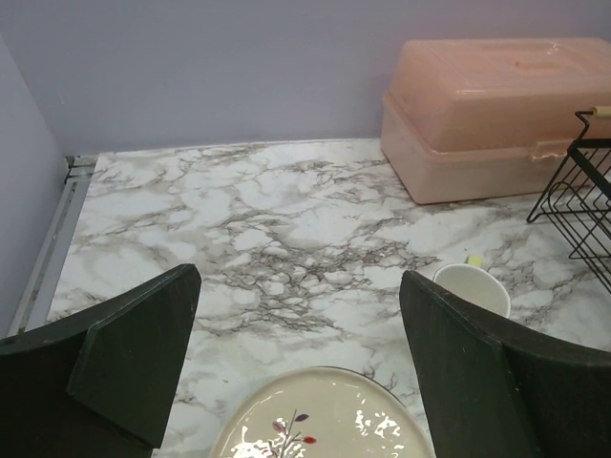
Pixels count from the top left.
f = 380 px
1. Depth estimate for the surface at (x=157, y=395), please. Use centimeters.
11.3
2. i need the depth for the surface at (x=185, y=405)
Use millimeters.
408
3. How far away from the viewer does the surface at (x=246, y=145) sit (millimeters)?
744
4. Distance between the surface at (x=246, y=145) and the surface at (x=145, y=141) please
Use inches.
7.6
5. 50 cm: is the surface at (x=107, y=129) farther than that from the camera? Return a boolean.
true
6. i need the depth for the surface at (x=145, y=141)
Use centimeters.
71.6
